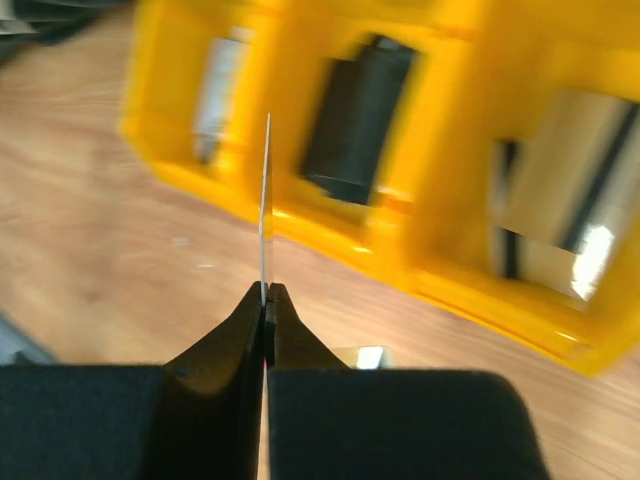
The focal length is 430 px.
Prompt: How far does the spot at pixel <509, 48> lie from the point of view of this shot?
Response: Roughly 23.9 centimetres from the viewpoint.

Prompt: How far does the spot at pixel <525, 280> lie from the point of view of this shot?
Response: Roughly 26.6 centimetres from the viewpoint.

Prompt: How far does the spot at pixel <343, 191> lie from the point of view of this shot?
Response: Roughly 31.3 centimetres from the viewpoint.

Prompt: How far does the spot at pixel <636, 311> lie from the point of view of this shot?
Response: Roughly 18.6 centimetres from the viewpoint.

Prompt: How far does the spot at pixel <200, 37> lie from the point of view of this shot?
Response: Roughly 36.5 centimetres from the viewpoint.

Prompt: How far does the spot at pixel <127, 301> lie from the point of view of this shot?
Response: Roughly 46.7 centimetres from the viewpoint.

